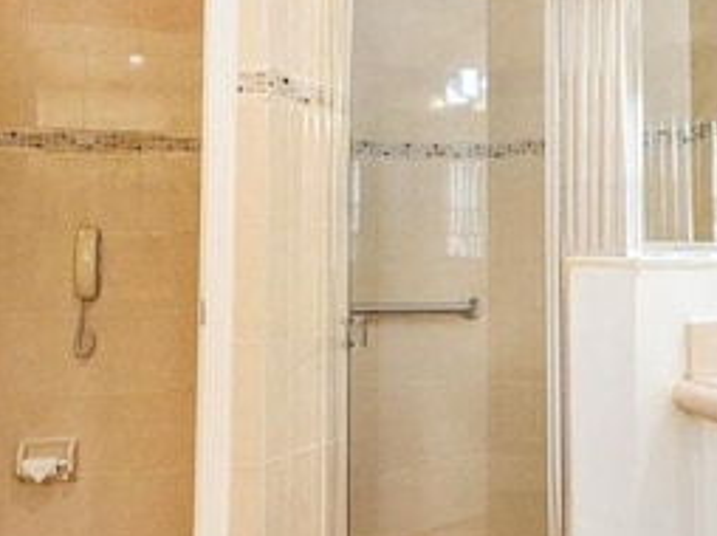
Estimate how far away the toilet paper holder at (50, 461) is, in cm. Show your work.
Edge pixels: (14, 461), (78, 461)
True size ≈ 19.9 cm
Apparent size = 78 - 14 = 64 px
Focal length ≈ 780 px
Depth = focal length * true size / apparent size = 780 * 19.9 / 64 = 242.5 cm
